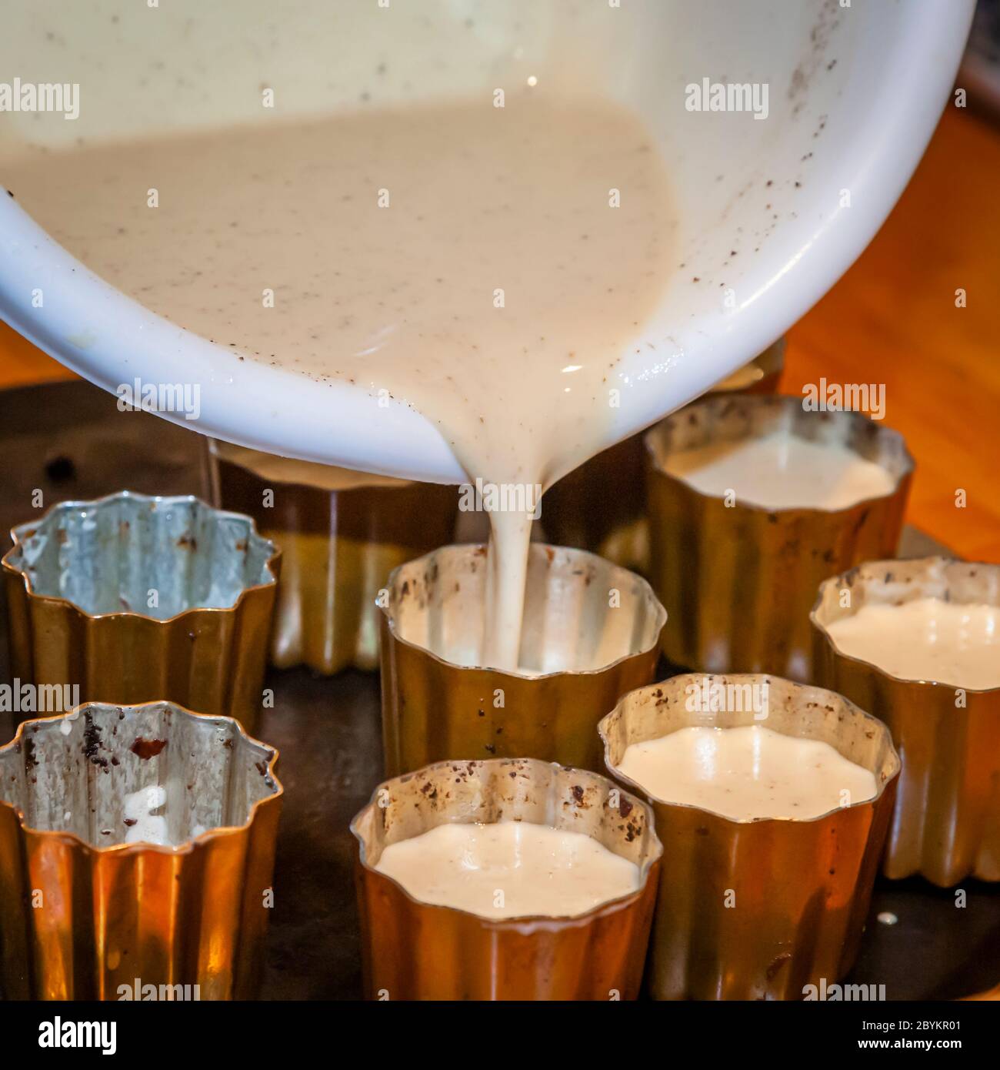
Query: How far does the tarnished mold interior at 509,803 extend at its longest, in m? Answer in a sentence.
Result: The actual length of the tarnished mold interior at 509,803 is close to 0.051 metres.
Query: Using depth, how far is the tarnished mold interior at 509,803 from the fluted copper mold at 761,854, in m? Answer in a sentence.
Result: The tarnished mold interior at 509,803 and the fluted copper mold at 761,854 sit about 0.049 metres from each other.
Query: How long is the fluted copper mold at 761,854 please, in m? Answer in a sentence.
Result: The longest measurement of the fluted copper mold at 761,854 is around 0.058 metres.
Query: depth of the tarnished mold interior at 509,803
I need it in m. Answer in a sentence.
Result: Looking through the camera, the tarnished mold interior at 509,803 is about 0.508 metres away.
